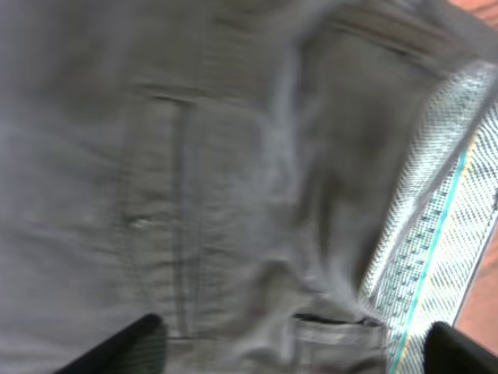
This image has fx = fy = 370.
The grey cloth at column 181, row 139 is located 0.129m from the end effector's fingertips.
